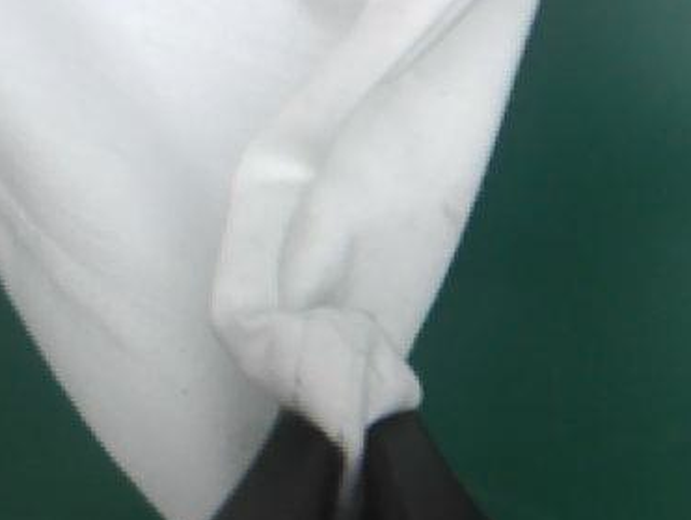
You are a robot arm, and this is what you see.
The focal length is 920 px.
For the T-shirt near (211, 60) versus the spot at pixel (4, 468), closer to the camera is the T-shirt near (211, 60).
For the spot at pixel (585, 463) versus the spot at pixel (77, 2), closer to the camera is the spot at pixel (77, 2).
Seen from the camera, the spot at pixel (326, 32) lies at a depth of 15 cm.
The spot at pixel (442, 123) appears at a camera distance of 15 cm.
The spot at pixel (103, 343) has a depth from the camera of 16 cm.
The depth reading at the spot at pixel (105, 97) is 15 cm.
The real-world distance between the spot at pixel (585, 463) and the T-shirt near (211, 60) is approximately 10 cm.
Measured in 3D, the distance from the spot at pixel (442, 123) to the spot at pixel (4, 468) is 12 cm.
